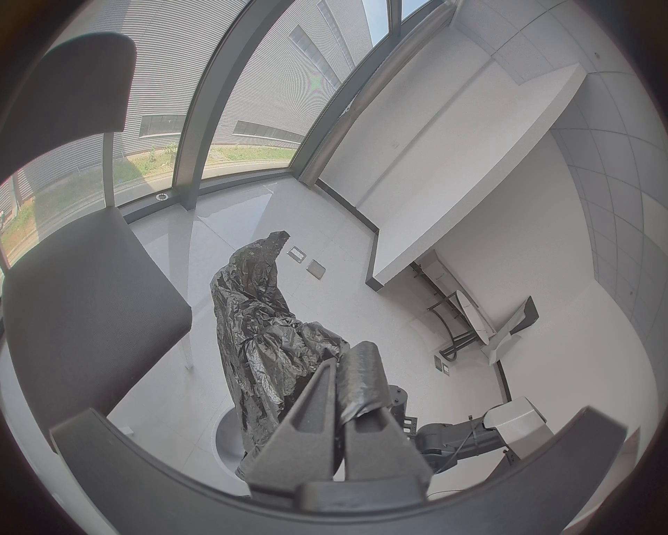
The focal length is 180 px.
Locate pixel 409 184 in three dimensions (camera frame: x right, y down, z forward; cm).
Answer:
(97.0, -108.2, 209.0)

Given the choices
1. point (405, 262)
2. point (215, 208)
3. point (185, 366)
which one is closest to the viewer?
point (185, 366)

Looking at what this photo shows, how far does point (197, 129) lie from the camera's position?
22.68 inches

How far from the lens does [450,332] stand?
6.676ft

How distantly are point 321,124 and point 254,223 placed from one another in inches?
56.87

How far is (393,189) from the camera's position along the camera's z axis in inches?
85.51

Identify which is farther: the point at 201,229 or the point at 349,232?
the point at 349,232

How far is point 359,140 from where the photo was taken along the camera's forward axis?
192.8cm

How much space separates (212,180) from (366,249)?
1585 millimetres

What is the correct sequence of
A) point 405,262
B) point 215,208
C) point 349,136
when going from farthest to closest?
point 349,136 > point 405,262 > point 215,208

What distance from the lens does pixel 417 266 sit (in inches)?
99.19

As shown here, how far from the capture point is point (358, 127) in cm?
184.2

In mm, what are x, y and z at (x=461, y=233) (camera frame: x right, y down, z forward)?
(1693, -465, 2071)

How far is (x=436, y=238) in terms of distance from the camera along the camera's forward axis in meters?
1.176

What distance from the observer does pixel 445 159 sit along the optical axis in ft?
5.864

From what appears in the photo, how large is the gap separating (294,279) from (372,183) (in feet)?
5.907

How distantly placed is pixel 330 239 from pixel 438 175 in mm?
1451

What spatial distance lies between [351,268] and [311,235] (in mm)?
433

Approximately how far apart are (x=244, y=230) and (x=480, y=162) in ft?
5.813

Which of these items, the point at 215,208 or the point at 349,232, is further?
the point at 349,232

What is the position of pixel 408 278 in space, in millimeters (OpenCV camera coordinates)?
(973, 121, 2248)

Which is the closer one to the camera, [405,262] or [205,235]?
[205,235]

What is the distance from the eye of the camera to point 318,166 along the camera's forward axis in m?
1.944
